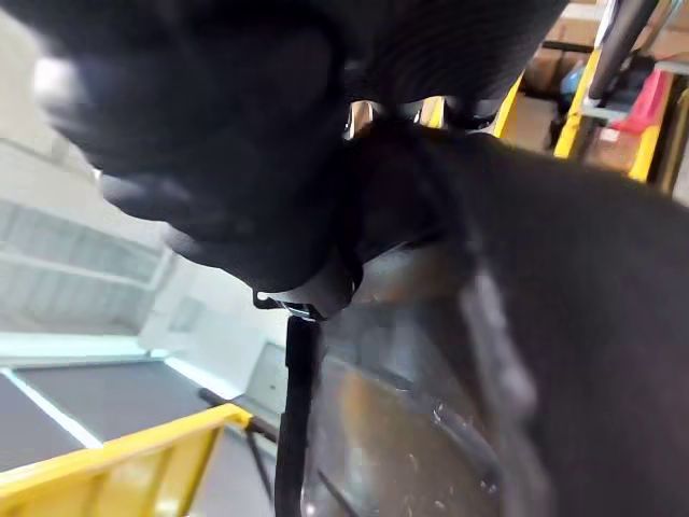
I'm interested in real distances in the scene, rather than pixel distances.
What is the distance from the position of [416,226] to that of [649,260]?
0.04 m

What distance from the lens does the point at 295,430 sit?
0.15 meters

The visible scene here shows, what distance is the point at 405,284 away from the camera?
88 mm

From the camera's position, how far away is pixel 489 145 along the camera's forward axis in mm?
79

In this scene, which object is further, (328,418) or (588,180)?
(328,418)

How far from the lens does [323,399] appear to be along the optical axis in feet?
0.43

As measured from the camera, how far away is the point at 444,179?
75mm

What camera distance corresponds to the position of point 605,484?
2.34 inches

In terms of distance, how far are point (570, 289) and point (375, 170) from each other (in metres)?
0.05

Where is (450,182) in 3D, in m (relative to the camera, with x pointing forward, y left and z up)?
(0.075, -0.026, 0.020)

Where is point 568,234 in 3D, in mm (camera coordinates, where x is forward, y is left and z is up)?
(66, -47, 7)

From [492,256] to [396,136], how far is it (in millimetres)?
38

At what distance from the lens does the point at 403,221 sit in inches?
3.14

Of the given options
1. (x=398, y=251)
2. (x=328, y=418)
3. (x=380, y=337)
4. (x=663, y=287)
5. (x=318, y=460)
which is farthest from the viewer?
(x=318, y=460)

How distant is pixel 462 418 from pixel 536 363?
1.09 inches

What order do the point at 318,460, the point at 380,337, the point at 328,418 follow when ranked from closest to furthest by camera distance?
the point at 380,337
the point at 328,418
the point at 318,460

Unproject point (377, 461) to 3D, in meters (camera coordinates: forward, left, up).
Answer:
(0.109, -0.013, -0.063)

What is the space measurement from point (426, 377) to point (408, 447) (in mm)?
24

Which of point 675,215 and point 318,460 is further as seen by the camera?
point 318,460

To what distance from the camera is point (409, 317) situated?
0.09 m

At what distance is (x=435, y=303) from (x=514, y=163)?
0.04m

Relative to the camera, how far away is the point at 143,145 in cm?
4.4

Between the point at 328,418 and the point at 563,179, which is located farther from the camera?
the point at 328,418
